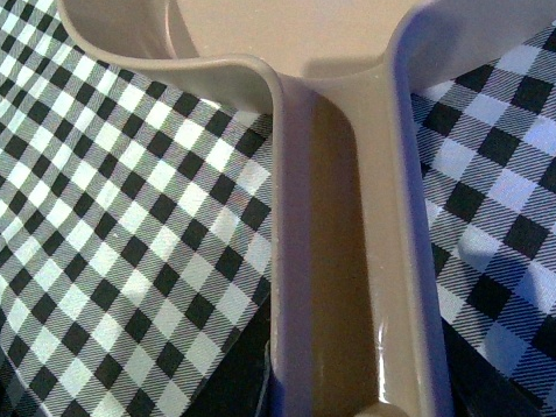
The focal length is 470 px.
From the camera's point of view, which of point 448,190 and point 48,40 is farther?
point 48,40

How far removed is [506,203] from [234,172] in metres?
0.100

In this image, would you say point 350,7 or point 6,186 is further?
point 6,186

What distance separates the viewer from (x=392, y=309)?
83 millimetres

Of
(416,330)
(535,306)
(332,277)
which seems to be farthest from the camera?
(535,306)

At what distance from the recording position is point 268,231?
0.568 ft

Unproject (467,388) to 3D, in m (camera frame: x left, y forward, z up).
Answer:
(-0.031, 0.075, -0.030)

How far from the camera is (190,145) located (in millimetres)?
201

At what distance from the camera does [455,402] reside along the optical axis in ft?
0.252

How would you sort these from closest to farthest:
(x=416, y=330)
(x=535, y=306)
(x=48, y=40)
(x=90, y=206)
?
(x=416, y=330) < (x=535, y=306) < (x=90, y=206) < (x=48, y=40)

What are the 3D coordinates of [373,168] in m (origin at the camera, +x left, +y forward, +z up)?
(-0.020, 0.097, 0.008)

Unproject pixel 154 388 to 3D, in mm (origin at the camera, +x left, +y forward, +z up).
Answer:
(46, 175, -67)

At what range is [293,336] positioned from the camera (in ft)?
0.269

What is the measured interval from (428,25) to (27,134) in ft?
0.718

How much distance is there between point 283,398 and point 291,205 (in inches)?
1.43

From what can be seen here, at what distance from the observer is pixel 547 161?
0.456 feet

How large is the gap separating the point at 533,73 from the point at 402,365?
0.384 ft

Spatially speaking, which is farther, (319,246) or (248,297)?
(248,297)

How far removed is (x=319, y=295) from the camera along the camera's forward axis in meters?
0.091

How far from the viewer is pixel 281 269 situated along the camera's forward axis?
3.38 inches

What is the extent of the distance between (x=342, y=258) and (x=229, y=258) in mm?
88

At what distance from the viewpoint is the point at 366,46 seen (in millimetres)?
169

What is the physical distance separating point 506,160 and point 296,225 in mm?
88
